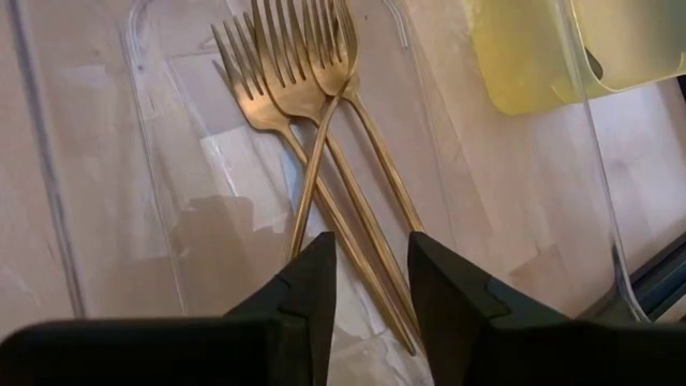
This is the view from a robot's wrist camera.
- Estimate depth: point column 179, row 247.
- I'd estimate 154 mm.
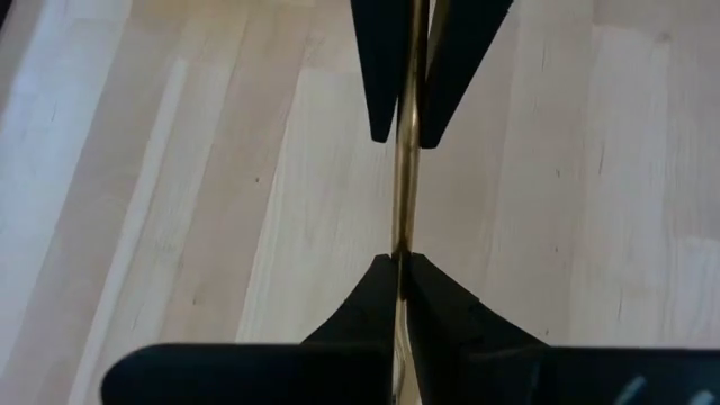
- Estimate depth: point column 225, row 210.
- I'd estimate 236 mm.
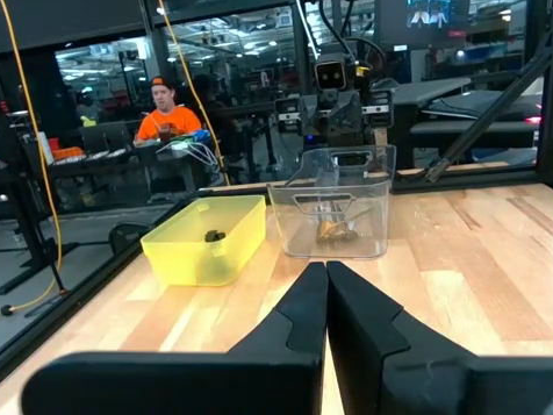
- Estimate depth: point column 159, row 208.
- I'd estimate 3615 mm.
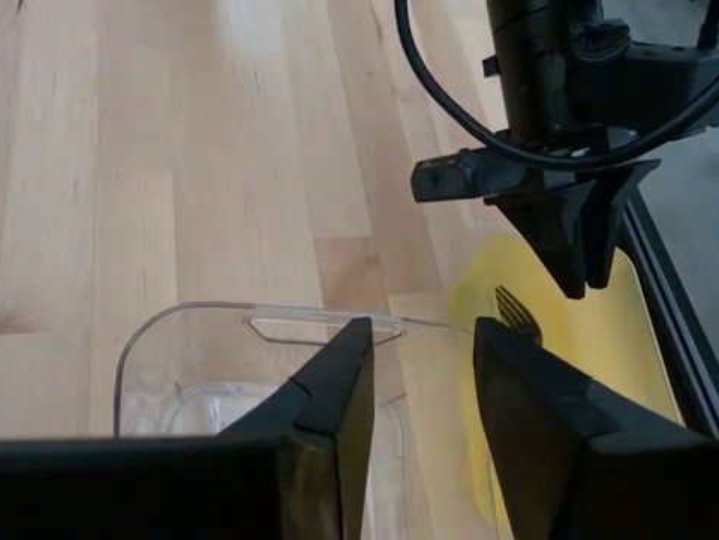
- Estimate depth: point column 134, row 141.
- I'd estimate 341 mm.
